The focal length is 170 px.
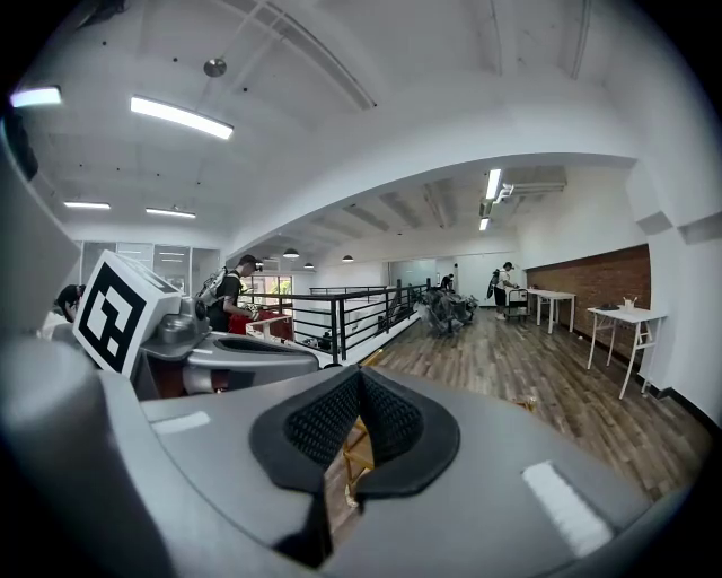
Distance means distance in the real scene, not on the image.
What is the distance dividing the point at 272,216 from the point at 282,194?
1.453 feet

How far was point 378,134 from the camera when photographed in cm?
161.2

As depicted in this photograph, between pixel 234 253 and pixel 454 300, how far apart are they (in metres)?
5.91

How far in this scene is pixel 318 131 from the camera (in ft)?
7.05

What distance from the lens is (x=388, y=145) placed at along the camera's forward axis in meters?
1.55

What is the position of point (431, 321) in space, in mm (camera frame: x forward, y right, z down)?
(3203, 1392, 764)

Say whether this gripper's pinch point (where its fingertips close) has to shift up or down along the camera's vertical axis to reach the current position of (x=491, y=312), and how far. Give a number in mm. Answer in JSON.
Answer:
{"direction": "down", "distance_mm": 938}

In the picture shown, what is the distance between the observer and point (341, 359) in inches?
86.20

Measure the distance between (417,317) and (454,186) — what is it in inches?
142.90

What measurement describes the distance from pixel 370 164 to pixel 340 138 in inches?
32.29

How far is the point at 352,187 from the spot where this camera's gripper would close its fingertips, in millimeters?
2050

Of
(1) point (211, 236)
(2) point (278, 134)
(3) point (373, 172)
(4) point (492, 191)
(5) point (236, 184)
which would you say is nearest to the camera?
(3) point (373, 172)

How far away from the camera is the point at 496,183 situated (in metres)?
2.29

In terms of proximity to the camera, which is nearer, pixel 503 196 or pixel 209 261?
pixel 503 196

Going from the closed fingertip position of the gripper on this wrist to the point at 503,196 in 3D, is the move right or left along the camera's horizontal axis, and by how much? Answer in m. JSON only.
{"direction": "right", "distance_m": 2.832}

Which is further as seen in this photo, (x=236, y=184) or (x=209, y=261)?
(x=209, y=261)

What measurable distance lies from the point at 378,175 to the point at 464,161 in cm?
85.2

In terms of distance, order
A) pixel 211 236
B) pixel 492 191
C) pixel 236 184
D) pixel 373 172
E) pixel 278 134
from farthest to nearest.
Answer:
1. pixel 211 236
2. pixel 236 184
3. pixel 492 191
4. pixel 278 134
5. pixel 373 172

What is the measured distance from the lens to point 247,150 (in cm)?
235.1

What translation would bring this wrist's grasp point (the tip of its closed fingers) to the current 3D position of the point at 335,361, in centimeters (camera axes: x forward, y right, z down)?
(195.4, -32.6, 96.4)

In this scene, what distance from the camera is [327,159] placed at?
2.06 metres

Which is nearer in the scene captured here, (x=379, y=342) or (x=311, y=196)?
(x=311, y=196)

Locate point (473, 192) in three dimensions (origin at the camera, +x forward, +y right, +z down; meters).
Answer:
(3.566, 2.829, -2.287)

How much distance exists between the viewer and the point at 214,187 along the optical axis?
3172 millimetres

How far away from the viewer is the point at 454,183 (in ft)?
10.96

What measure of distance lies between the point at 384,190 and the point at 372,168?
0.28 metres

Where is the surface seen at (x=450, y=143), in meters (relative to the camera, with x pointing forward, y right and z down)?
(1.192, 0.813, -1.267)
